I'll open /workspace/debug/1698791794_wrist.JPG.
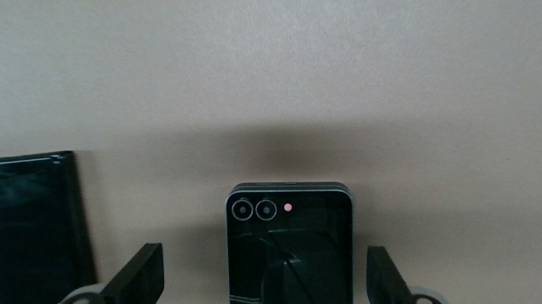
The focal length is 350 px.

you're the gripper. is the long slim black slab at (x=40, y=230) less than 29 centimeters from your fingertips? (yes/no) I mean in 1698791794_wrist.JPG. Yes.
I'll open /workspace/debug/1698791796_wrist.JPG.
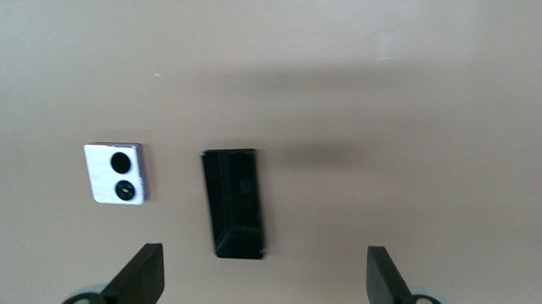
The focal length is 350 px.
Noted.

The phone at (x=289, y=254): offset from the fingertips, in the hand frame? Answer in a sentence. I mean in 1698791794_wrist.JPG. In gripper coordinates, the offset from the fingertips to the phone at (x=289, y=254) is 1.1 centimeters to the right, 0.8 centimeters down and 1.5 centimeters forward.
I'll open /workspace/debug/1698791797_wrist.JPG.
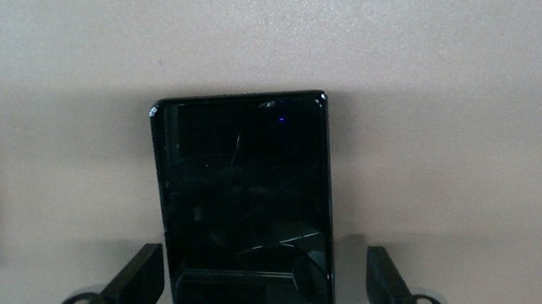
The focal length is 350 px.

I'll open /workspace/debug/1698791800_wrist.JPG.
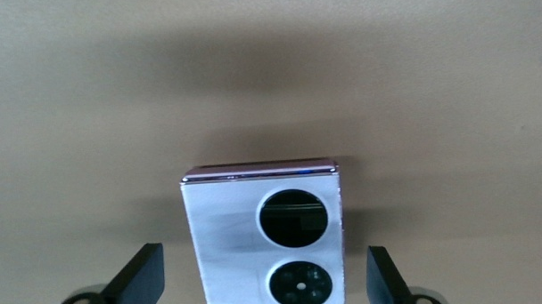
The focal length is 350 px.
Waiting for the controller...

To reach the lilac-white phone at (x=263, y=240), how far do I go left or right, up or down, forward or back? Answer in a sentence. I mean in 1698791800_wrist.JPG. Along the gripper's own axes, the lilac-white phone at (x=263, y=240) is offset from the fingertips by 0.1 centimeters to the left, 0.6 centimeters up and 0.0 centimeters forward.
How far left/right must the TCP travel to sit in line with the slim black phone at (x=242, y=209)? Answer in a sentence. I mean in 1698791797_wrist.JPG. Seen from the wrist camera, the slim black phone at (x=242, y=209) is offset from the fingertips by 0.8 centimeters to the left.
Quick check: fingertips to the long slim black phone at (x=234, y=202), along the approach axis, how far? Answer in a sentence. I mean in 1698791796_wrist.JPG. The approach-axis offset between the TCP and the long slim black phone at (x=234, y=202) is 28.7 centimeters.
